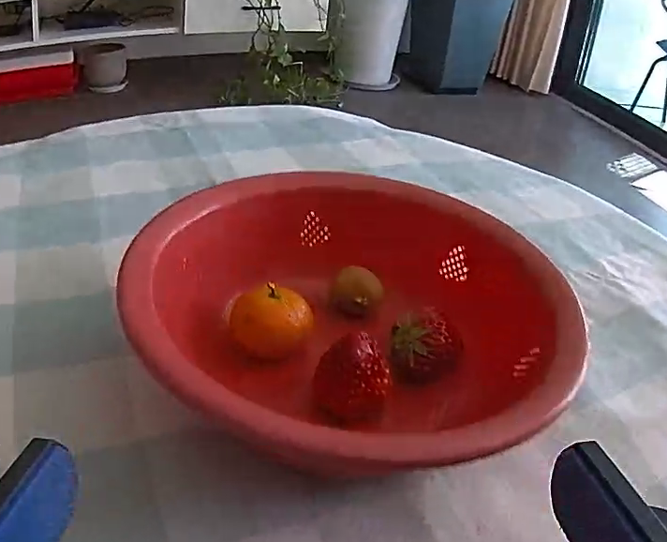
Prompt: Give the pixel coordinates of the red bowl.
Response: (x=144, y=281)

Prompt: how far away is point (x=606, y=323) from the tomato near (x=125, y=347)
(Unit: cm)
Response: can't see any tomato

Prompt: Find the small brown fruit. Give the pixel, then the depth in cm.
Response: (x=357, y=291), 29.6cm

